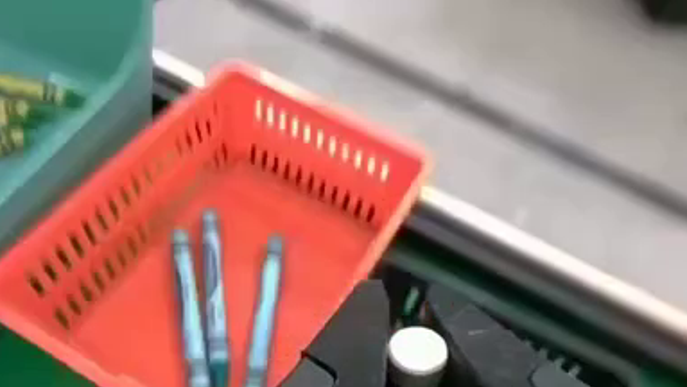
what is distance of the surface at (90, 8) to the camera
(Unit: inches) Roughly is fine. Approx. 12 inches
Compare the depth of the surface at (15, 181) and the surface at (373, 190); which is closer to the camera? The surface at (15, 181)
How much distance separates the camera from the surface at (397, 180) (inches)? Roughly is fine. Approx. 11 inches
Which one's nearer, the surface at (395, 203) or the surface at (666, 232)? The surface at (395, 203)
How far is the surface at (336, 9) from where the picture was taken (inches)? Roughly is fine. Approx. 73 inches
